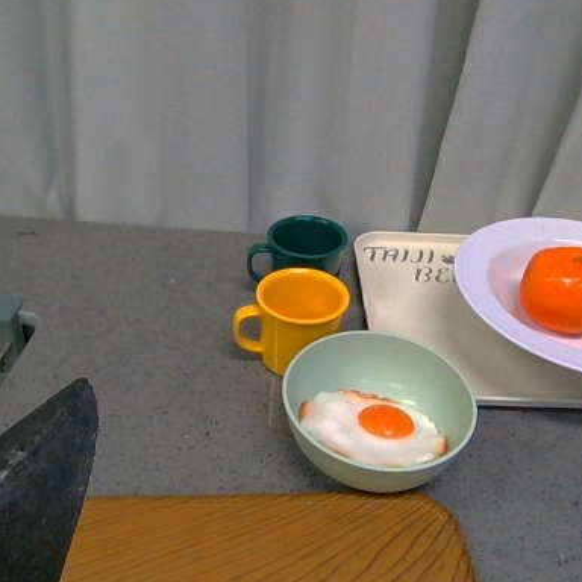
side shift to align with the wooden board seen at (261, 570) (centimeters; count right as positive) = -2.6
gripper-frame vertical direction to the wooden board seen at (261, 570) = down
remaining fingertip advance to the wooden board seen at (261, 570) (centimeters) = 14.8
